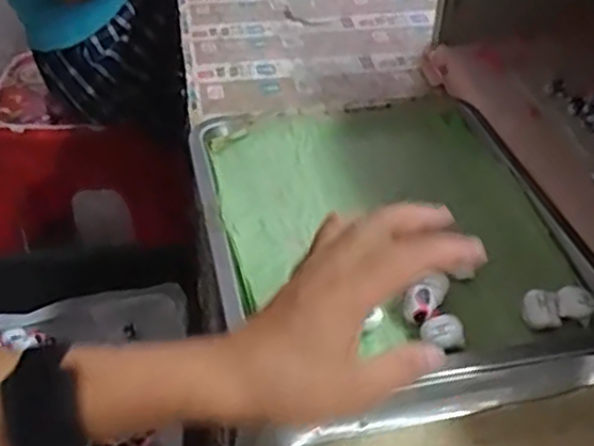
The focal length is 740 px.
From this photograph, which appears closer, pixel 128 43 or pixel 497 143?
pixel 497 143

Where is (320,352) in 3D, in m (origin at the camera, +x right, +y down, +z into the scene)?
(0.011, 0.063, 0.360)

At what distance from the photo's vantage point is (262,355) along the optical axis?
357 mm

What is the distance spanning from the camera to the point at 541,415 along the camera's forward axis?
44.2 cm

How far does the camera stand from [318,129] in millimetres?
652

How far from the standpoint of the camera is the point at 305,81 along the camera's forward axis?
2.427 feet

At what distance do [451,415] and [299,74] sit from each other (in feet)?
1.376

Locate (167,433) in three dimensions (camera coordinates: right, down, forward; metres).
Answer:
(-0.118, 0.192, 0.674)

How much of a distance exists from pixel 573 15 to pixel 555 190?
248mm

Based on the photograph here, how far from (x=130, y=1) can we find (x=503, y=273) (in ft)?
2.472

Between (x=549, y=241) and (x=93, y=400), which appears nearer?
(x=93, y=400)

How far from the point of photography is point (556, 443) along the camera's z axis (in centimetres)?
42.8

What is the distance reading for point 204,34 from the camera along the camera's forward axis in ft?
2.721

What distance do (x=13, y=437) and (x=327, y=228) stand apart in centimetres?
19.0

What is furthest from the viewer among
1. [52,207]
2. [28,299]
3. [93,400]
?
[52,207]

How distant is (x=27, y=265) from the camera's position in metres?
0.760

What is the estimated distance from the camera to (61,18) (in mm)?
1027

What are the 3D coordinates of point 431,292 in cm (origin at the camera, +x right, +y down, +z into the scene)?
(8.7, 4.5, 48.4)

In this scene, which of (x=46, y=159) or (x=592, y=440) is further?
(x=46, y=159)

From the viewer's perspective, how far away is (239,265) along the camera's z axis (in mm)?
516

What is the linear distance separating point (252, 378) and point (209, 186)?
0.790 feet

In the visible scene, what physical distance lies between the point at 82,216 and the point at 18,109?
0.485 m

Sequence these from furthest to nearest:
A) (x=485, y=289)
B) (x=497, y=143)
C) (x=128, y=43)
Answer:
(x=128, y=43), (x=497, y=143), (x=485, y=289)
